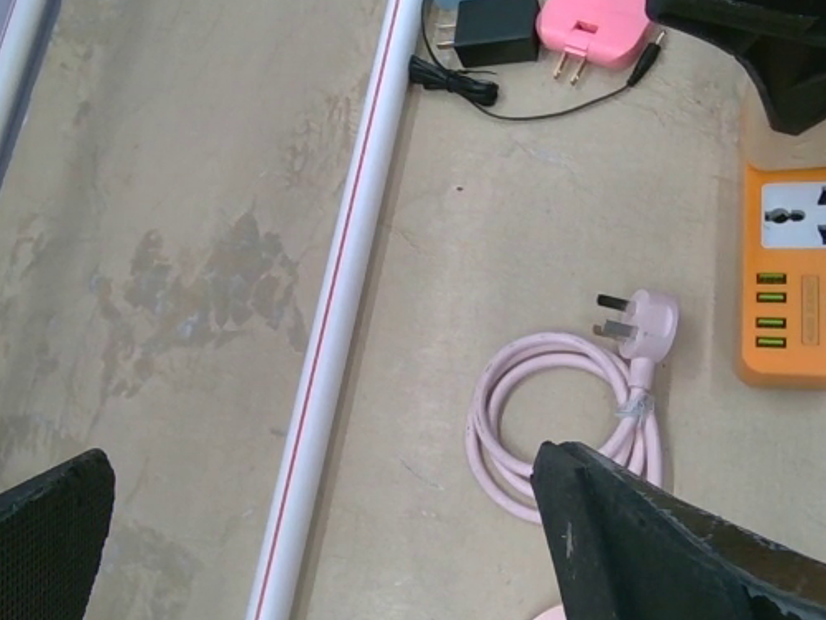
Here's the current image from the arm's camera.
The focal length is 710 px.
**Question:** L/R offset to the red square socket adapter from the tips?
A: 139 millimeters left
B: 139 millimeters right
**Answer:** B: 139 millimeters right

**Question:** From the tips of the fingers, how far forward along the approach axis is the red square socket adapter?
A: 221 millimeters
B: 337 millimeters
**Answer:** B: 337 millimeters

